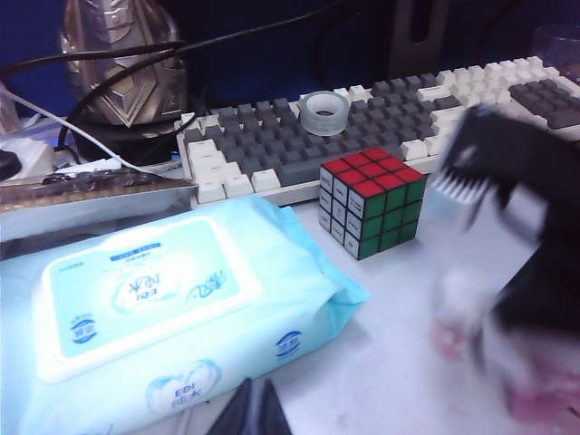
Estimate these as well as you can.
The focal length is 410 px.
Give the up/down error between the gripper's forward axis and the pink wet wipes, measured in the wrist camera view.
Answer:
I'd say 11.2 centimetres down.
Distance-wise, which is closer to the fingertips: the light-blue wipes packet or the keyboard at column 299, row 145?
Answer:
I'd say the light-blue wipes packet.
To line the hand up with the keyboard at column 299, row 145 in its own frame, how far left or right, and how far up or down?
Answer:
Shift 0.8 centimetres right and 4.5 centimetres down.
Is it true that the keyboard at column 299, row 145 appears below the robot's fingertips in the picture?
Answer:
No.
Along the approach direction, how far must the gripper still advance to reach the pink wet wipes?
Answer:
It's 8.2 centimetres.
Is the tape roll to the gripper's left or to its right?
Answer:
Right, no doubt.
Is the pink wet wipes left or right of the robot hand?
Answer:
Pretty sure it's right.
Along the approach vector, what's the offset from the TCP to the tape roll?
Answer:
34.7 centimetres from the fingertips.
